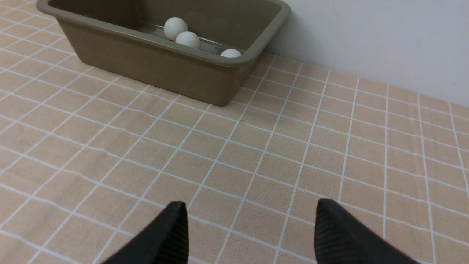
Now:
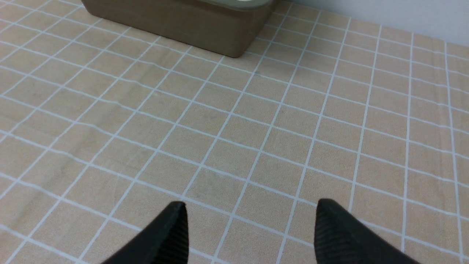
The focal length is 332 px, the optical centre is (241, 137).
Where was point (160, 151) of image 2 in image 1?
[144, 199]
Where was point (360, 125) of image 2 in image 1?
[340, 174]
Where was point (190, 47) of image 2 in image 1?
[178, 96]
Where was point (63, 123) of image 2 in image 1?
[49, 170]
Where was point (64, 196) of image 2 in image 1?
[45, 246]
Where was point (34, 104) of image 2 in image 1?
[21, 151]
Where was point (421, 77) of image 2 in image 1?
[396, 127]
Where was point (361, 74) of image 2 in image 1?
[340, 124]
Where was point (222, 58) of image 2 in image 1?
[209, 106]
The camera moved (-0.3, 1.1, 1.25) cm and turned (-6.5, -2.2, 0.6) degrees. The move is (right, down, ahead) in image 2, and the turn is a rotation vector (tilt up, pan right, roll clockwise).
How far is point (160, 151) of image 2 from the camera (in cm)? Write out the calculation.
Match in image 1: (144, 199)
Lens distortion: small
Corrected for the turn = (144, 199) rotated by (6.5, 2.2, -0.6) degrees = (159, 161)
Shift in y = 161 - 151 = 10 px
Pixels from centre = 161 - 137 = 24 px
Depth = (focal length * move down - pixels from centre * move ahead) / shift = (332 * 1.1 - 24 * 1.25) / 10 = (365.2 - 30) / 10 = 335.2 / 10 = 33.5 cm
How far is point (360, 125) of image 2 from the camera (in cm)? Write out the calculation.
Match in image 1: (340, 174)
Lens distortion: small
Corrected for the turn = (340, 174) rotated by (6.5, 2.2, -0.6) degrees = (354, 135)
Shift in y = 135 - 125 = 10 px
Pixels from centre = 135 - 137 = -2 px
Depth = (focal length * move down - pixels from centre * move ahead) / shift = (332 * 1.1 - (-2) * 1.25) / 10 = (365.2 - (-2.5)) / 10 = 367.7 / 10 = 36.8 cm
